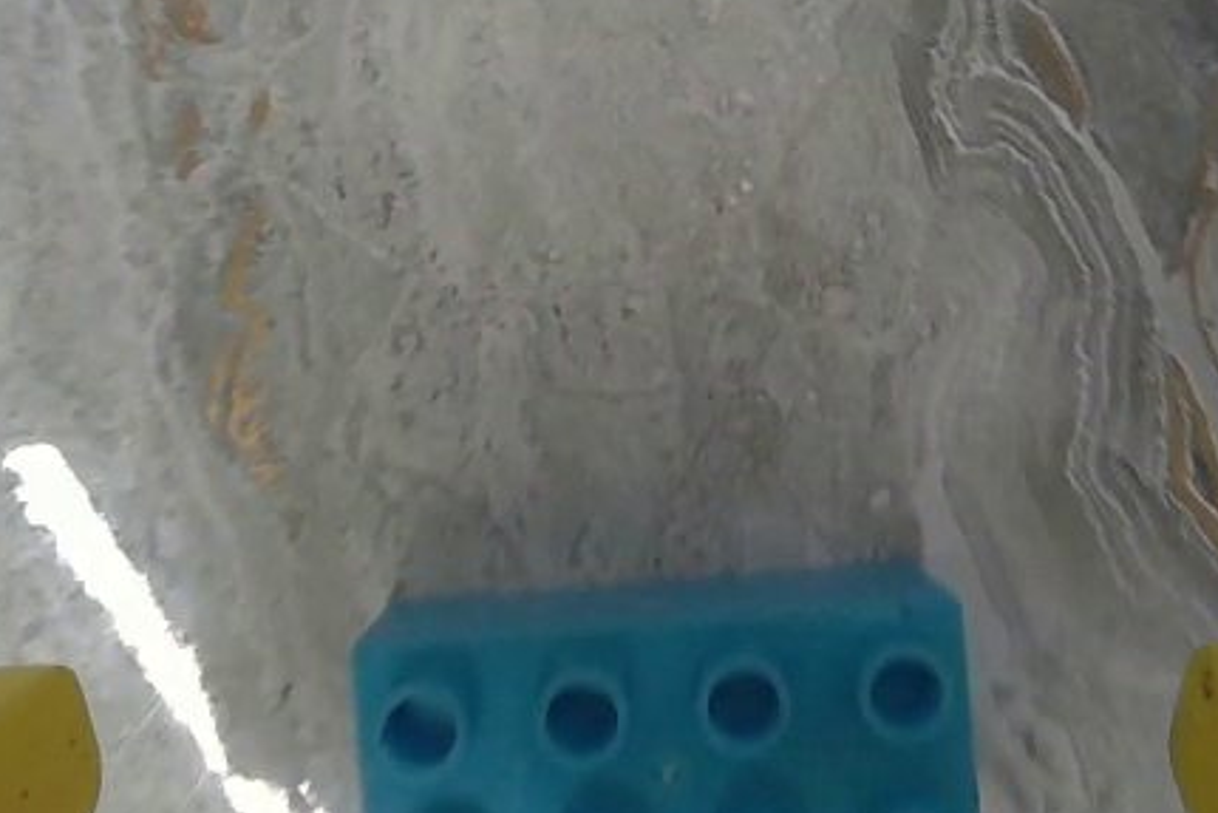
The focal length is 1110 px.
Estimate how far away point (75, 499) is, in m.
0.133
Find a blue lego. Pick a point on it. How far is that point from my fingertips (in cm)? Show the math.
Where the fingertips would meet: at (633, 706), depth: about 9.3 cm
Blue lego: at (715, 746), depth: about 11.2 cm
Forward = object depth - fingertip depth = 11.2 - 9.3 = 1.9 cm
Right of the fingertips: about 0.8 cm
Down from the fingertips: about 1.1 cm
Straight-line distance = sqrt(forward^2 + right^2 + down^2) = sqrt(1.9^2 + 0.8^2 + 1.1^2) = 2.3 cm
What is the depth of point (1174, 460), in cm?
13.3
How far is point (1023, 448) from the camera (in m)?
0.133
